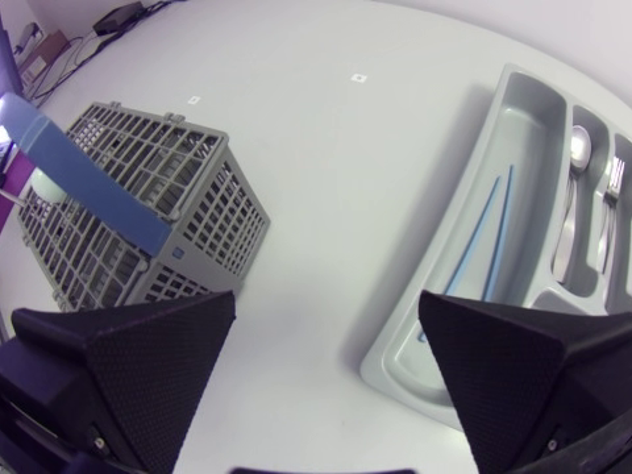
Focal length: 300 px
- What's the depth of pixel 382,260 in this frame?
- That's 24.5 cm.
- How much further from the lens than pixel 108,300 is pixel 233,124?
- Roughly 19.9 cm farther from the camera.
- Tell me the distance from the viewpoint to pixel 444,203.
- 25.6 cm from the camera.
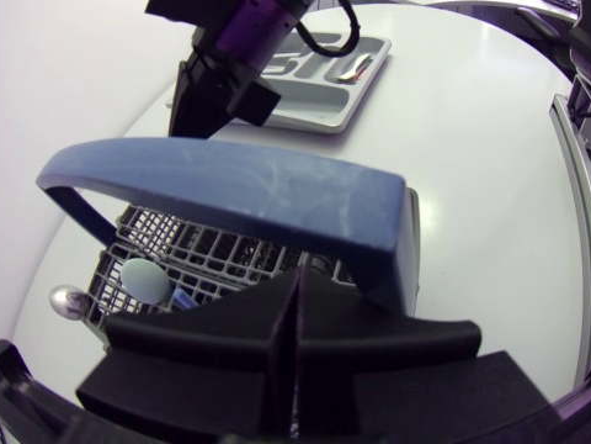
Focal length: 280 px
- What's the depth of pixel 490,250 in this frame?
- That's 22.1 cm.
- How much further from the lens than pixel 527,329 is pixel 149,126?
- Roughly 38.6 cm farther from the camera.
- Tell me the distance from the viewpoint to pixel 102,269.
- 18.9 cm from the camera.
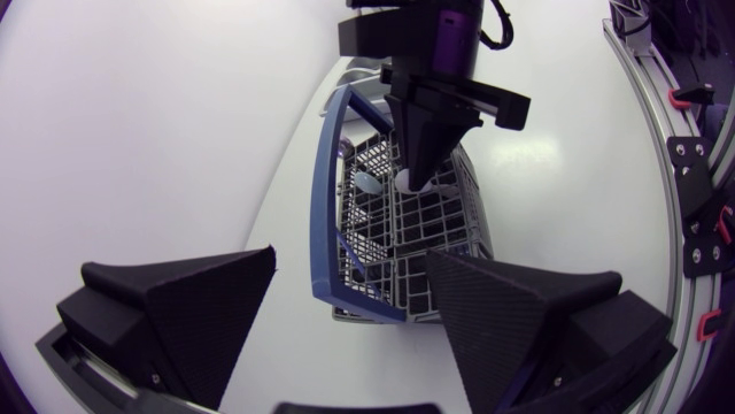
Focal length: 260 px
- What's the depth of pixel 374,209 in this frame?
- That's 27.0 cm.
- How much further from the lens than pixel 292,298 is pixel 272,177?
- Roughly 31.4 cm farther from the camera.
- Tell me the distance from the viewpoint to pixel 163,328.
- 4.0 cm from the camera.
